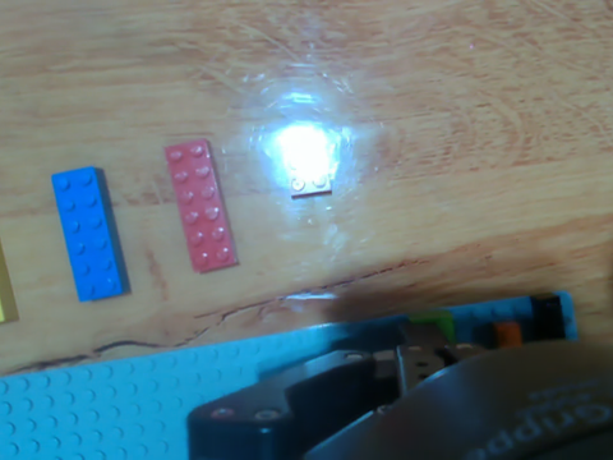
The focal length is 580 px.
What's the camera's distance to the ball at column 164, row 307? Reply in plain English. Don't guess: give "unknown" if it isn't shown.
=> unknown
How far into the scene is the red brick at column 201, row 206, counting from the camera? Reply in plain English. Don't guess: give "unknown" if it isn't shown.
=> Roughly 21.9cm from the viewpoint.
At which pixel can you see a small pink brick, and how far away, in centimeters? Don't guess: give "unknown" if it isn't shown.
=> column 312, row 183, 22.2cm
If I'm looking through this camera, how far away is the blue brick? Reply in plain English. Don't guess: give "unknown" if it isn't shown.
=> 21.8cm, roughly.
Along the viewing direction, how far away is the blue baseplate at column 81, row 396? Reply in plain English. Don't guess: give "unknown" if it isn't shown.
=> Maybe 22.1cm.
Calculate the distance from the surface at column 161, row 267 to the surface at column 330, row 344. Reply in plain English.
=> Around 7.2cm.
